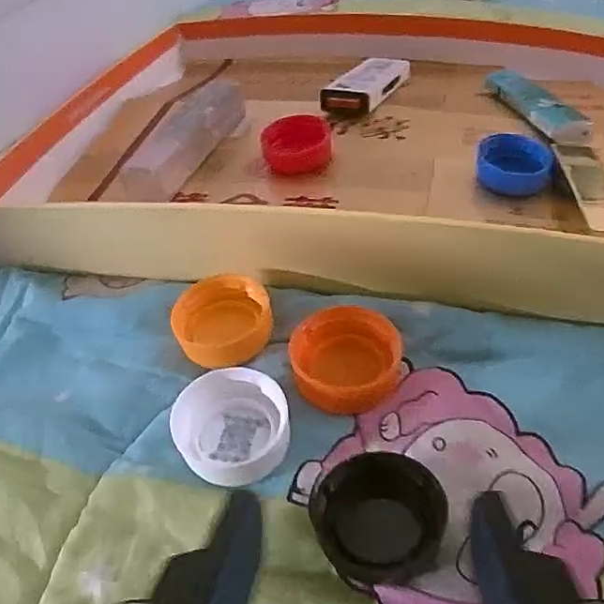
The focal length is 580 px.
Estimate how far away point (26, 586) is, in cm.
12.1
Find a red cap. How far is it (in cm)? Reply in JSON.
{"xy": [297, 144], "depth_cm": 24.5}
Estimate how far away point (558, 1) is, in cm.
49.3
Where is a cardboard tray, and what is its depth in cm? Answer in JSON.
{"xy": [363, 266], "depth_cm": 17.6}
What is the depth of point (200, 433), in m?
0.147
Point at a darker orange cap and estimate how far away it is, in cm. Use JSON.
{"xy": [346, 357], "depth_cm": 16.5}
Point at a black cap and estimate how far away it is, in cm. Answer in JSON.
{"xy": [382, 524], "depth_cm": 12.5}
